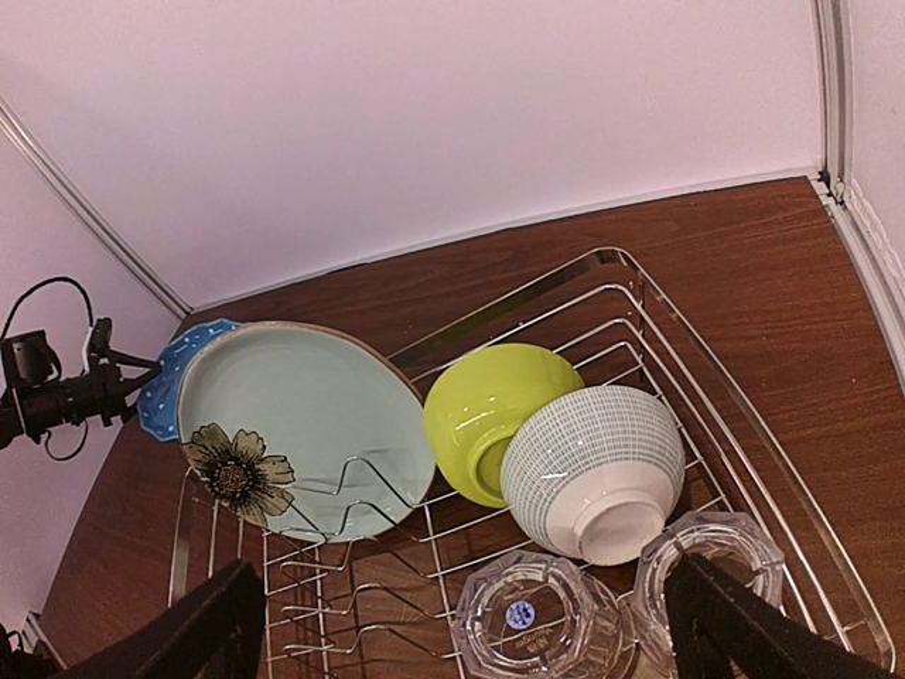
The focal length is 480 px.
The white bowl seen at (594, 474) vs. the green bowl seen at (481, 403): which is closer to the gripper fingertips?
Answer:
The white bowl.
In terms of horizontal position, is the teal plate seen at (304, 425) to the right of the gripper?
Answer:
No.
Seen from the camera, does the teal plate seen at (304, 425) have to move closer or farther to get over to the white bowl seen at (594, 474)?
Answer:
Closer.
